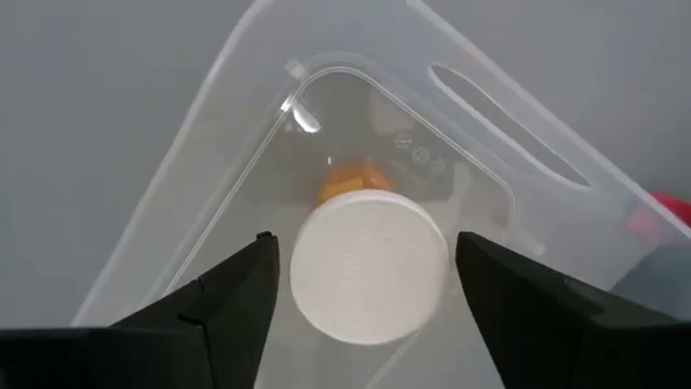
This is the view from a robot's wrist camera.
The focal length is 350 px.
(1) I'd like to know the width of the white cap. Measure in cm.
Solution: 4.4 cm.
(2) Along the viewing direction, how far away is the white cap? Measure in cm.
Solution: 9.6 cm.
